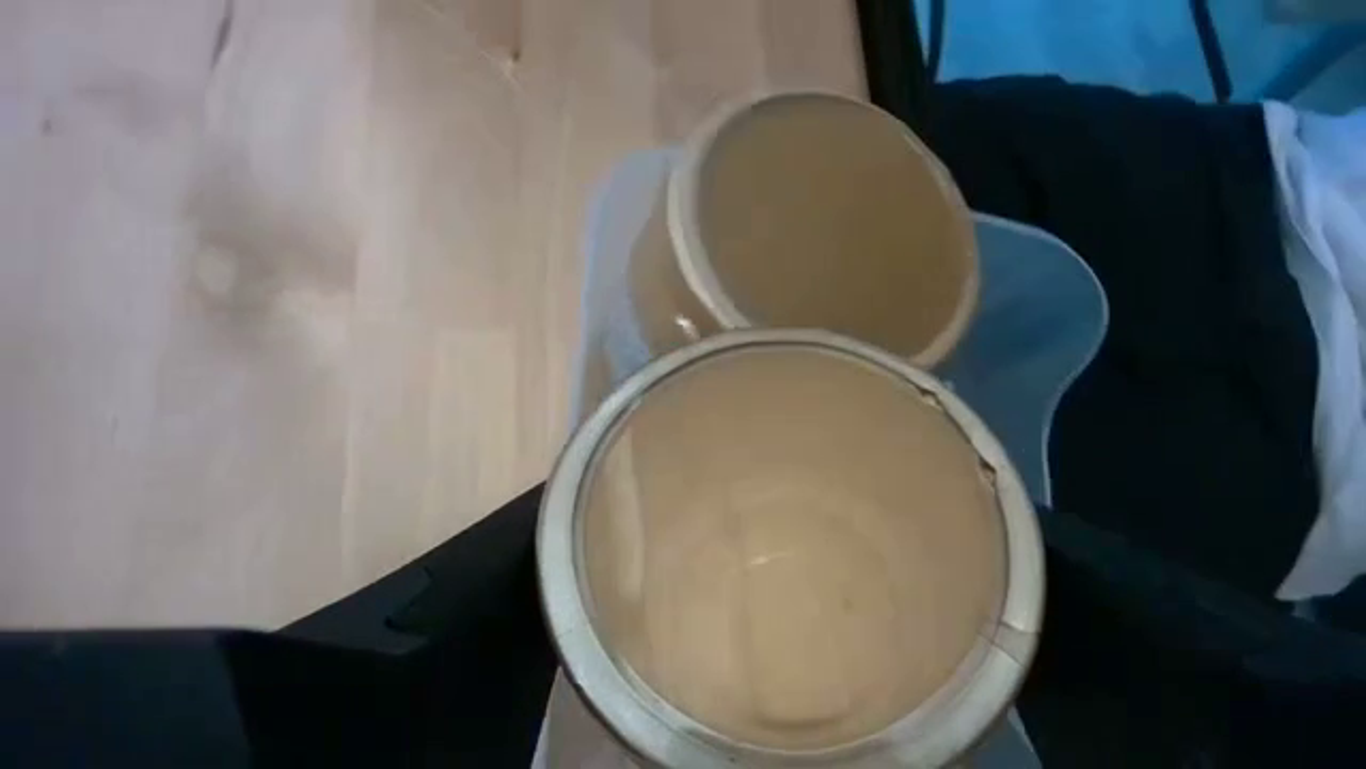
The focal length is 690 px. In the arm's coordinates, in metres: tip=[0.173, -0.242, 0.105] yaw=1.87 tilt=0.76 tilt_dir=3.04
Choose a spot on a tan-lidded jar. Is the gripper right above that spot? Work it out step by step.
Tan-lidded jar: pixel (790, 554)
Going straight down, the gripper lands at: (753, 512)
Gap right in the picture ≈ -0.006 m (measured parallel to the ground, though from here the point appears right of the landing spot)
Gap up in the picture ≈ -0.009 m
Picture right, in the arm's axes = (cos(yaw), sin(yaw)) = (cos(1.87), sin(1.87)) = (-0.295, 0.956)
Picture up, in the arm's axes = (-sin(yaw), cos(yaw)) = (-0.956, -0.295)
Move = gap right × picture right + gap up × picture up = -0.006 × (-0.295, 0.956) + (-0.009) × (-0.956, -0.295) = (0.010, -0.003) m
New position = tip + move = (0.173, -0.242) + (0.010, -0.003) = (0.183, -0.245) m
Length of the move = √(0.010² + (-0.003)²) = 0.010 m
Lined up (within 0.02 m)? 0.010 < 0.02, so yes
